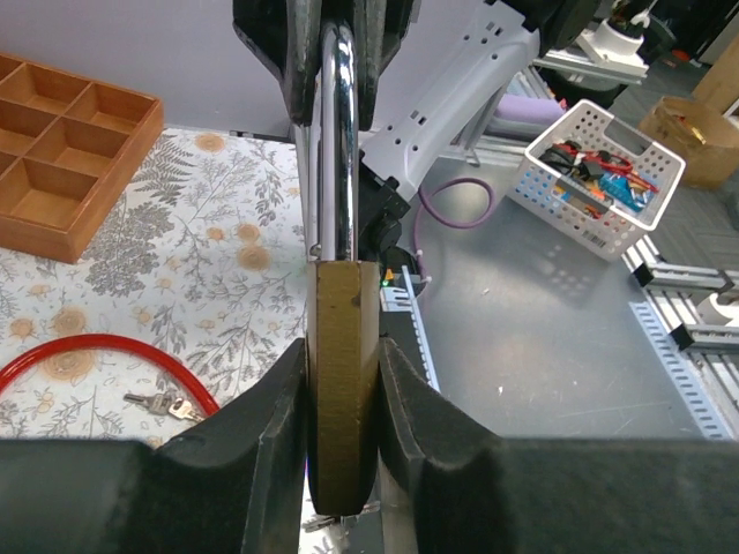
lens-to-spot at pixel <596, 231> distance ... 74.7 cm
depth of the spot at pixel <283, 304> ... 54.9 cm
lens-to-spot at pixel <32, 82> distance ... 62.3 cm
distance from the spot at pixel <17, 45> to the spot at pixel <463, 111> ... 58.9 cm
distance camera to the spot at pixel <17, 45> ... 63.0 cm
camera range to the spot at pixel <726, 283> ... 78.9 cm
